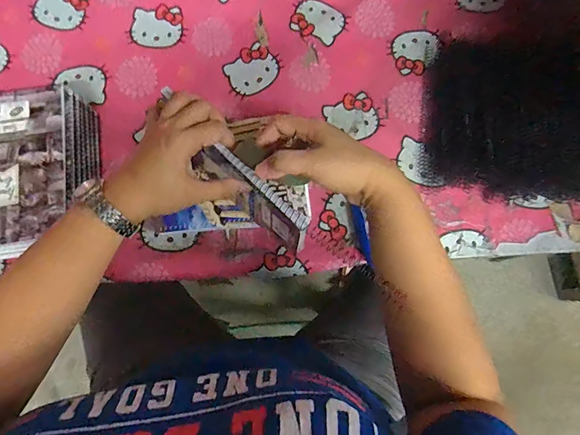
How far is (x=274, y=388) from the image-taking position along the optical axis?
0.271 metres

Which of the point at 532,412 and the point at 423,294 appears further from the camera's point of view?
the point at 532,412

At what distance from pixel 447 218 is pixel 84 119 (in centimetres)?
51.8

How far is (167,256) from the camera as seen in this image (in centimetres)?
53.5

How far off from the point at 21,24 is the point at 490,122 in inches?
27.62

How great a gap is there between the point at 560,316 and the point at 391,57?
1.013 m

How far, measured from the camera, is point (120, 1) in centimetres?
61.1

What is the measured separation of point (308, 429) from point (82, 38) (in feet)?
2.081

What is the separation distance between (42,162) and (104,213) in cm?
20.7

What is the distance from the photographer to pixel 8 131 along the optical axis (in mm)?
489

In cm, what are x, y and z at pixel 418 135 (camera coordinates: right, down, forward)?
(18.8, -12.0, 56.0)

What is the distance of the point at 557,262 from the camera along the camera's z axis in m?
1.155

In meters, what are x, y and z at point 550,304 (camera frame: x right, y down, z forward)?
(0.792, 0.266, 1.164)

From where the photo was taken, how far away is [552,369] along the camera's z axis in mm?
1119

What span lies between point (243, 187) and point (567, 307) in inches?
46.43

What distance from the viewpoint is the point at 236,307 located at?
3.677 feet

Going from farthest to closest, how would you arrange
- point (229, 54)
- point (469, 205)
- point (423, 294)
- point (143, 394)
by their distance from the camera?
point (229, 54)
point (469, 205)
point (423, 294)
point (143, 394)

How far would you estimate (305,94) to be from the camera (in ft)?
1.885

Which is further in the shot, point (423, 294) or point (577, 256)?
point (577, 256)

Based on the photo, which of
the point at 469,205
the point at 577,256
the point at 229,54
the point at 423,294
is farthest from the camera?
the point at 577,256

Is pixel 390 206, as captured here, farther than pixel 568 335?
No

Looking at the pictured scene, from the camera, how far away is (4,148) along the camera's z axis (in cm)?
48.5

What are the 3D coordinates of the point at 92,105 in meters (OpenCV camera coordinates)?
(-0.290, -0.165, 0.576)
